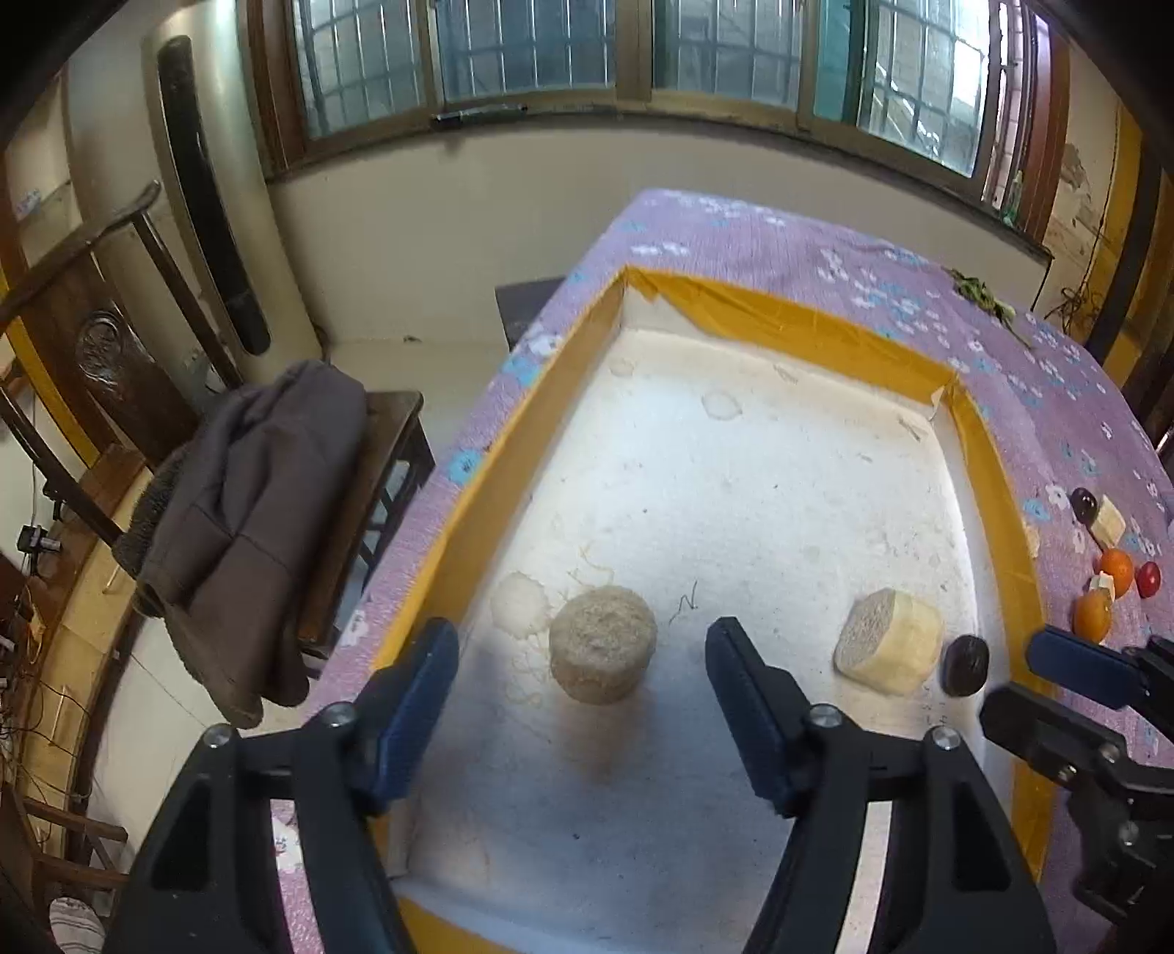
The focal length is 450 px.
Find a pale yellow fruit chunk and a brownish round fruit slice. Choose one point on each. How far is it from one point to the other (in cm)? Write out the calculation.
Pale yellow fruit chunk: at (889, 652), depth ≈ 11.6 cm
Brownish round fruit slice: at (603, 653), depth ≈ 11.7 cm
Offset in the image plane ≈ 9.5 cm
Depth offset = 11.7 - 11.6 = 0.1 cm
Distance = sqrt(offset in the image plane^2 + depth offset^2) = sqrt(9.5^2 + 0.1^2) = 9.5 cm
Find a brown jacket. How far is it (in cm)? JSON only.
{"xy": [249, 536], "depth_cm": 42.3}
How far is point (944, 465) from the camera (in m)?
0.205
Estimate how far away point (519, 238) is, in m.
1.211
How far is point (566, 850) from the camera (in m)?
0.106
